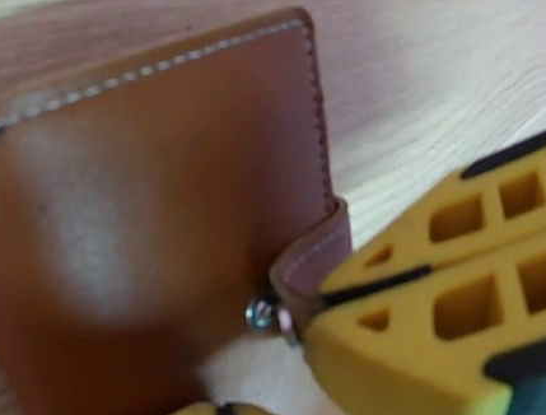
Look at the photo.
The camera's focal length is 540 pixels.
**Work out how far the spot at pixel (x=225, y=301) is from the spot at pixel (x=227, y=37). Measure in metres. Leave out the unit.**
0.046

**the spot at pixel (x=141, y=357) further than 0.04 meters from cam**
Yes

**camera to the spot at pixel (x=84, y=318) distance pls
Measure in metres. Leave out the unit.**
0.076

**I'm trying to figure out if the spot at pixel (x=225, y=301) or the spot at pixel (x=54, y=152) is closer to the camera. Which?**
spot at pixel (x=54, y=152)

**What's the distance to the spot at pixel (x=227, y=37) from the camera position? Measure in metres. Leave out the unit.**
0.085

